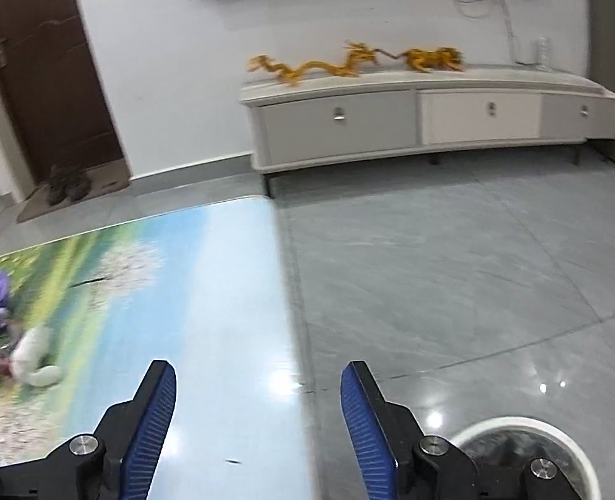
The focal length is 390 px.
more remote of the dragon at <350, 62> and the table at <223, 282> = dragon
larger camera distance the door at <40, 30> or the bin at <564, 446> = door
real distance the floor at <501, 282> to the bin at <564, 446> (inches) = 26.8
